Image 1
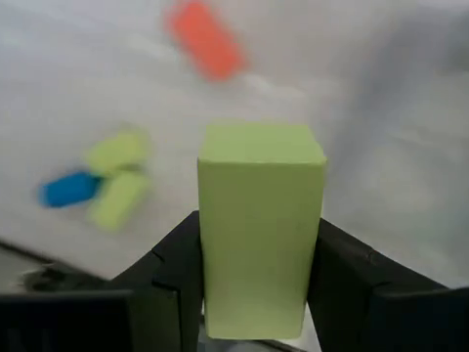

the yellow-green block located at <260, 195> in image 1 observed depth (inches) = 3
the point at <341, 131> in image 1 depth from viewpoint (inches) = 11
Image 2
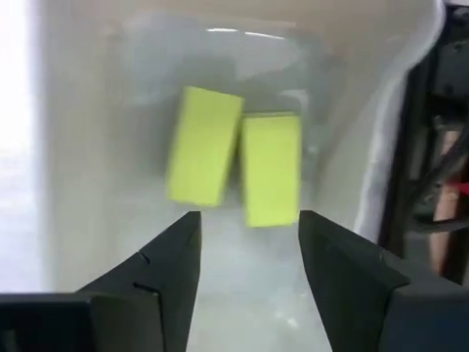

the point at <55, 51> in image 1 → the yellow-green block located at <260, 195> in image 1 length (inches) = 11
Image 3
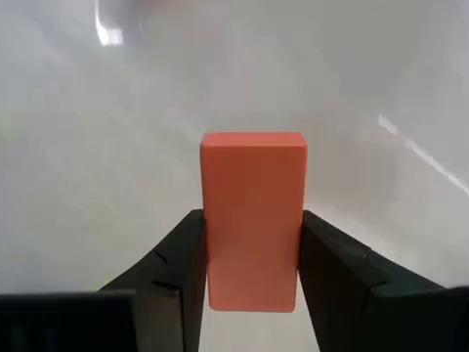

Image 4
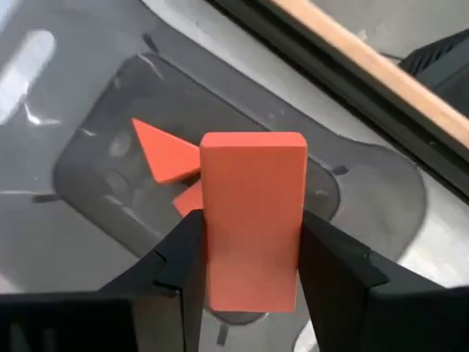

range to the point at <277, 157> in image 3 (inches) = 3
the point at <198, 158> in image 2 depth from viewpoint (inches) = 7
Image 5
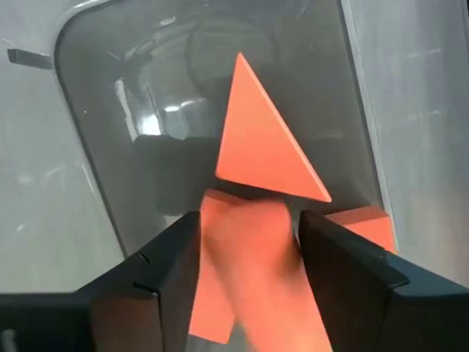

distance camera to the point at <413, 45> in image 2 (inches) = 5
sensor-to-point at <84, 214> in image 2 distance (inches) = 8
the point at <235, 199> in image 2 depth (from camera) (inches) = 8
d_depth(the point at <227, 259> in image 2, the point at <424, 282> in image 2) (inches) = 6
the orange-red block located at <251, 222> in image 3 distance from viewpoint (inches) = 4
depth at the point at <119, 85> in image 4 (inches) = 9
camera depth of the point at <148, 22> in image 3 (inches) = 9
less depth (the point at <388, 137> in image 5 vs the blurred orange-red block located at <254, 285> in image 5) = blurred orange-red block located at <254, 285> in image 5
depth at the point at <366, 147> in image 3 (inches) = 8
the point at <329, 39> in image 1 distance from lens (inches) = 9
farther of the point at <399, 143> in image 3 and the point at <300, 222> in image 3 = point at <399, 143> in image 3
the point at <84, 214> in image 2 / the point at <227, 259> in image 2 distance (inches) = 4
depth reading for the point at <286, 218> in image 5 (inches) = 4
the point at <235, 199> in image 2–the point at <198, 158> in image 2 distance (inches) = 2
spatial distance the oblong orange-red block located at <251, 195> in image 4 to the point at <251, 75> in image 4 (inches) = 6
